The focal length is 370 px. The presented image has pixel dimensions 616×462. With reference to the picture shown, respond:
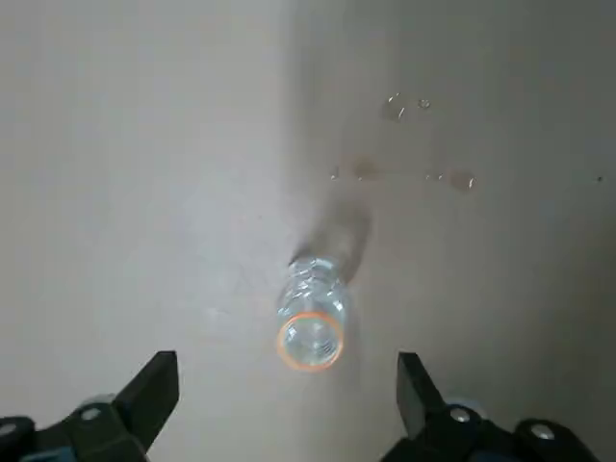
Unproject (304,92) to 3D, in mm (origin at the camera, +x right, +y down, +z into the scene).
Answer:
(-4, -113, 294)

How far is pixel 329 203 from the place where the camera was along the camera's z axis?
0.317 metres

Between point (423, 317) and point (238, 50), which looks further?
point (423, 317)

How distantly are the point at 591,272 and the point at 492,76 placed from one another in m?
0.192

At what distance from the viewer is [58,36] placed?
11.42 inches

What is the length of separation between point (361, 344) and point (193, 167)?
219mm

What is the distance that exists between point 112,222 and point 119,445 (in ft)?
0.954

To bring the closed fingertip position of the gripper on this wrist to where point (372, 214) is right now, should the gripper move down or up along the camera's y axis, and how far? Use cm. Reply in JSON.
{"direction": "up", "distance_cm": 6.9}

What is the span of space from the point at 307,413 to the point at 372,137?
273 millimetres

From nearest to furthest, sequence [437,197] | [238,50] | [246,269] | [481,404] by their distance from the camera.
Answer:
[238,50] < [437,197] < [246,269] < [481,404]

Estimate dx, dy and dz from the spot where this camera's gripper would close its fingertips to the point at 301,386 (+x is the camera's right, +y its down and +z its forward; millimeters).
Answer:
(0, 97, 209)

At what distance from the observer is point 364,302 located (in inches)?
13.36

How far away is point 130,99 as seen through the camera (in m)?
0.301

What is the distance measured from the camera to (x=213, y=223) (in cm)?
32.6

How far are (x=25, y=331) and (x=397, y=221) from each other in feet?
1.221

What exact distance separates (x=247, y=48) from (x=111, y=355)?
312 mm

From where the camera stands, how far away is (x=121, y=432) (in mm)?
86

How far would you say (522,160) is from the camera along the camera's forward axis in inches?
11.84

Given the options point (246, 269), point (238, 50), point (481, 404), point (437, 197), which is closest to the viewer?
point (238, 50)

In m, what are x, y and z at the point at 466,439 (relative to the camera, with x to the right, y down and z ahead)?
(0.037, 0.047, 0.087)

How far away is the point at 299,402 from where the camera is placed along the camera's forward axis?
0.370m

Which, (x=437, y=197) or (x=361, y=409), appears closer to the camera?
(x=437, y=197)

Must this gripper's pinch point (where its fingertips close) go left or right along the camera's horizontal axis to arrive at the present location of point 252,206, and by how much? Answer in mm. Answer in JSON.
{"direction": "left", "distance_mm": 41}

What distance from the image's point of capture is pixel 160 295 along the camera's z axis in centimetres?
34.7

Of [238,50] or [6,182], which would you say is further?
[6,182]

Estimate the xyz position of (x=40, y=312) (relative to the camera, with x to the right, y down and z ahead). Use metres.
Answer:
(-0.259, 0.073, 0.356)

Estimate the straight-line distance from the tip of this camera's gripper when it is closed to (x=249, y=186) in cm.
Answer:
19.0
